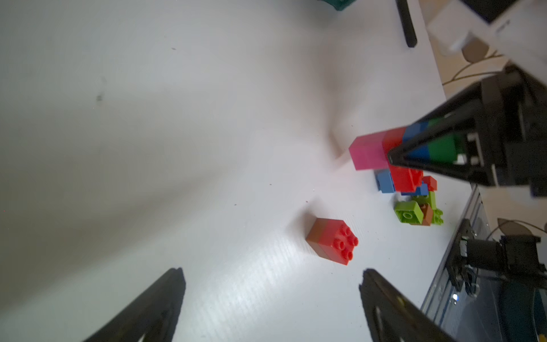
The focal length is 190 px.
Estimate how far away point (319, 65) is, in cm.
27.5
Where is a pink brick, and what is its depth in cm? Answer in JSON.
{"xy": [367, 153], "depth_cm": 23.6}
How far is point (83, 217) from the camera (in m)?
0.126
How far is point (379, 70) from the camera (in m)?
0.371
